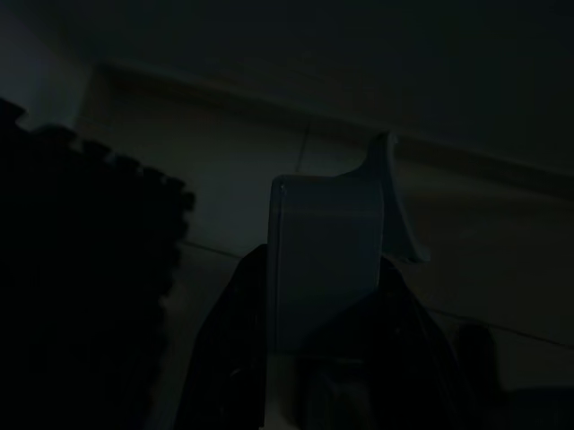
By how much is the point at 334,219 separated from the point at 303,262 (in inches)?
0.48

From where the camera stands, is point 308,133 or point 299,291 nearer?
point 299,291

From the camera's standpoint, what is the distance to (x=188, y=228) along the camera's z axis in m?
0.658

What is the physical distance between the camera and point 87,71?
1.975 feet

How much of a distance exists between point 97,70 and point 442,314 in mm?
748

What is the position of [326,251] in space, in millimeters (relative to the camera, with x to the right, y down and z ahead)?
(9, 8, 83)

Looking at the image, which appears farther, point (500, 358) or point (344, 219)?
point (500, 358)

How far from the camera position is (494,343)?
0.638 metres

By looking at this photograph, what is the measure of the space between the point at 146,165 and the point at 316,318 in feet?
2.227

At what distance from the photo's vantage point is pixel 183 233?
644mm

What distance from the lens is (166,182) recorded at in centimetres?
58.7

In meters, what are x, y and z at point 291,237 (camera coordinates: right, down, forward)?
(0.001, 0.005, 0.082)

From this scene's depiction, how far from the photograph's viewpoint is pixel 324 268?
0.273ft

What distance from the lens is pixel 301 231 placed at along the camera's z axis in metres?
0.082

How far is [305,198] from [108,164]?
1.518 feet

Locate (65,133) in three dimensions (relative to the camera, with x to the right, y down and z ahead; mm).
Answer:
(-255, -95, 412)

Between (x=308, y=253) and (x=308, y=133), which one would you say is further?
(x=308, y=133)

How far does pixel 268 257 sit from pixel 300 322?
1.7 centimetres

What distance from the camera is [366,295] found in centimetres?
8.4

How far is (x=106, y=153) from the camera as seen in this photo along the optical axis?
468 millimetres

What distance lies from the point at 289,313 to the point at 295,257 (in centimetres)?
1.3
